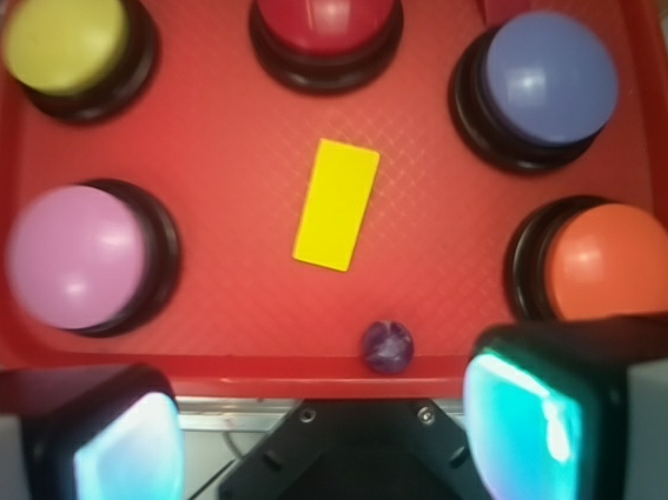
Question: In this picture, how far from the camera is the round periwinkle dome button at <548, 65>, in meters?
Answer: 0.184 m from the camera.

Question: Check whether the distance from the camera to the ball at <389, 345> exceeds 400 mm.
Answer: No.

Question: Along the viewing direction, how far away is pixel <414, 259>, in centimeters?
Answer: Maybe 21.3 cm.

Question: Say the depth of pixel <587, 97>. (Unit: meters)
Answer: I'd say 0.185 m.

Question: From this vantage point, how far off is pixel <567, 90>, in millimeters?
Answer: It's 184 mm away.

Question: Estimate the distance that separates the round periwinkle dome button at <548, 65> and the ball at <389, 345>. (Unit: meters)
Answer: That's roughly 0.157 m.

